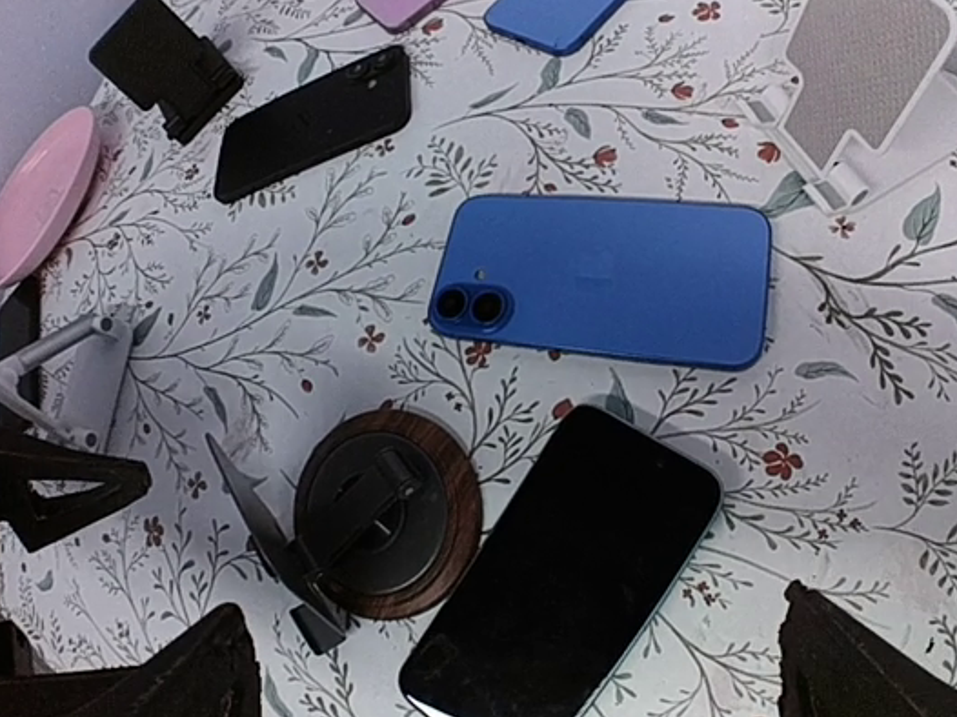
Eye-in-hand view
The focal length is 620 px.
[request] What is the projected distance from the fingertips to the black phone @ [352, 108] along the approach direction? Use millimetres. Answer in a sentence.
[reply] The forward distance from the fingertips along the approach axis to the black phone @ [352, 108] is 310 mm.
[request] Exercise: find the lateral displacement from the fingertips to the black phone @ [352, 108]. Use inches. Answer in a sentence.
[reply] The horizontal offset in the image from the tool tip to the black phone @ [352, 108] is 3.7 in left.
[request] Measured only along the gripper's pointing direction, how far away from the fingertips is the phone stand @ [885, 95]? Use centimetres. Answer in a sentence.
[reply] Only counting the approach direction, the phone stand @ [885, 95] is forward of the fingertip plane by 14.0 cm.
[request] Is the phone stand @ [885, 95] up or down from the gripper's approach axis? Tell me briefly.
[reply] You'd move up.
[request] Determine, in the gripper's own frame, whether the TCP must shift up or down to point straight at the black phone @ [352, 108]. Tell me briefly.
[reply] Shift up.
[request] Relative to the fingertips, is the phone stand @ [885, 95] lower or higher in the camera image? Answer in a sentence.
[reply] In the camera image, the phone stand @ [885, 95] appears higher than the fingertips.
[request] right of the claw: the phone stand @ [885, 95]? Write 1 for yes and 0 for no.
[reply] 1
